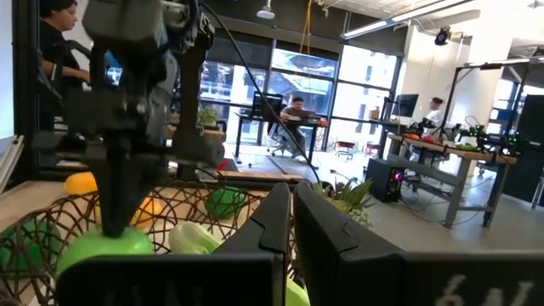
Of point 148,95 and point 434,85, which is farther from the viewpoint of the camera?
point 434,85

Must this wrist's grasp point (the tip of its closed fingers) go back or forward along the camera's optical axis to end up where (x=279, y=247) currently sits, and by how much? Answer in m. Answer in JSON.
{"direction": "back", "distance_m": 0.048}

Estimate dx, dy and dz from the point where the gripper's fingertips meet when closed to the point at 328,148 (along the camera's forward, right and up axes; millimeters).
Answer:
(4892, 1030, 107)

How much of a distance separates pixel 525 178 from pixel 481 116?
1182 mm

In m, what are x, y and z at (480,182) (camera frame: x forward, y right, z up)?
(3.546, 2.713, -0.376)

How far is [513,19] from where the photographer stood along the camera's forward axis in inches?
154.80

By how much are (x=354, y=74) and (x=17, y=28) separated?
16.207ft

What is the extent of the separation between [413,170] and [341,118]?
179.7cm

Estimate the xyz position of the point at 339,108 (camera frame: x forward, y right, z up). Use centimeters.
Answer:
(499.6, 124.0, 80.8)

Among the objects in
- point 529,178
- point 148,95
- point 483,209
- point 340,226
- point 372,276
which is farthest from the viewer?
point 529,178

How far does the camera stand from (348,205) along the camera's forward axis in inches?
22.34

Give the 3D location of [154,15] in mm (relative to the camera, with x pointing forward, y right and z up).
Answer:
(230, -97, 115)

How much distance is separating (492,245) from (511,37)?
3122 millimetres

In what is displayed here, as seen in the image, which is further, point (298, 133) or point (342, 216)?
point (298, 133)

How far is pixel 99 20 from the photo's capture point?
8.65 inches

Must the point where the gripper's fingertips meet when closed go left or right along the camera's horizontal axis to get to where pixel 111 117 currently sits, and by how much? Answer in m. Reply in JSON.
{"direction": "left", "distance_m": 0.142}

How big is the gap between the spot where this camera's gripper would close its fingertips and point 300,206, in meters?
0.020

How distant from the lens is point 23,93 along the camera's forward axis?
0.587 m

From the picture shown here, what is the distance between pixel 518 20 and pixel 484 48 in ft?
1.540

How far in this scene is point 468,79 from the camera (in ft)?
13.172

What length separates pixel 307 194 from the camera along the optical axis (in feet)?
0.311

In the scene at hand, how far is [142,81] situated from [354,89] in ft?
16.661

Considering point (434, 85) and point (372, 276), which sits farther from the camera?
point (434, 85)

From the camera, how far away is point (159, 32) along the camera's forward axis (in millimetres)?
240

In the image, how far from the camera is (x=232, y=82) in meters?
4.609

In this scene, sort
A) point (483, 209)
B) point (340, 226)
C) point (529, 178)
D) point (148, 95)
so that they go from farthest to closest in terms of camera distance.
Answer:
1. point (529, 178)
2. point (483, 209)
3. point (148, 95)
4. point (340, 226)

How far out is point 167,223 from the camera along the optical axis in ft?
1.655
